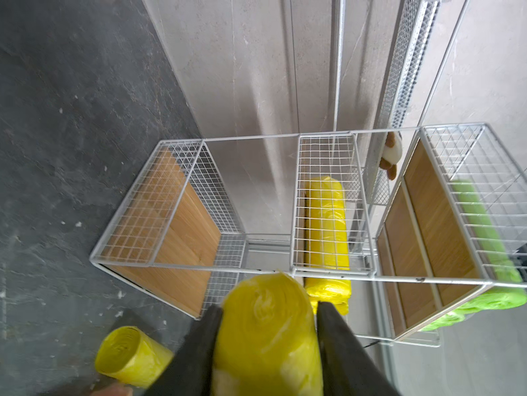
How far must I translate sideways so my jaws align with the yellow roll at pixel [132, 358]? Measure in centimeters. 16.4 centimeters left
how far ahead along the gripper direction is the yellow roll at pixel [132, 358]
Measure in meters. 0.092 meters
